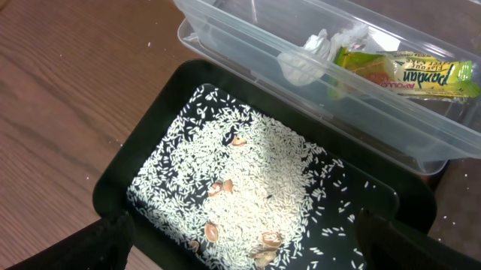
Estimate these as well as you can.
| Fingers up or down in cam image for the black tray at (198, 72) | up |
| side offset from the jaws to the black tray (millimeters) | left: 49 |
| lens-to-black tray distance (millimeters) | 273 |
